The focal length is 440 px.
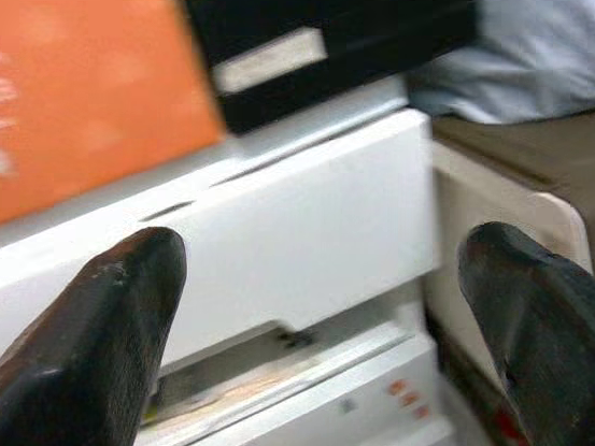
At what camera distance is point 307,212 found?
13.07 inches

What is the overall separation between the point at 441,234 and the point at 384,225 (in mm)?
53

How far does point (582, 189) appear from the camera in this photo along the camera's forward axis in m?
0.230

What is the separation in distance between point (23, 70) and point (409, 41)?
24.6 centimetres

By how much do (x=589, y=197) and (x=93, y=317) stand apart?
245 millimetres

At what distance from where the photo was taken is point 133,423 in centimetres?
7.6

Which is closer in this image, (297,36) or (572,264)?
(572,264)

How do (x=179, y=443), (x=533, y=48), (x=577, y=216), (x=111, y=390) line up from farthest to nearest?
(x=179, y=443) → (x=533, y=48) → (x=577, y=216) → (x=111, y=390)

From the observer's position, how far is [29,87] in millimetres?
253

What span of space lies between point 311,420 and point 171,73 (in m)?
0.386

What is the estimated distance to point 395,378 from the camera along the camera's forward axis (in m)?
0.487

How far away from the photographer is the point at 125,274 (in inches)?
2.81

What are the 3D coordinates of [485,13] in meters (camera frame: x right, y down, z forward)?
(0.139, -0.155, 0.322)

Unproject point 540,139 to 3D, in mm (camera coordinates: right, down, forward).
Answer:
(175, -60, 313)

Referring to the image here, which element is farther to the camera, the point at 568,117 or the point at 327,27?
the point at 568,117

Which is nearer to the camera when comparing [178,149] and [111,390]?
[111,390]

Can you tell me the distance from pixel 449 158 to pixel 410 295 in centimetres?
20.2

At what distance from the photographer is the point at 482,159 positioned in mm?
287

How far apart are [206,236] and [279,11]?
0.521 feet

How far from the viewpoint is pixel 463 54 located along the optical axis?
34.6 cm

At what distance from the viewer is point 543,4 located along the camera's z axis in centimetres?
30.0

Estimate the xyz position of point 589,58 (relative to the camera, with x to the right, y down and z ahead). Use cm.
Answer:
(20.5, -11.6, 30.6)

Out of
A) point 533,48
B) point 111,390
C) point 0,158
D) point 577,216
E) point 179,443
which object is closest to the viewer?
point 111,390
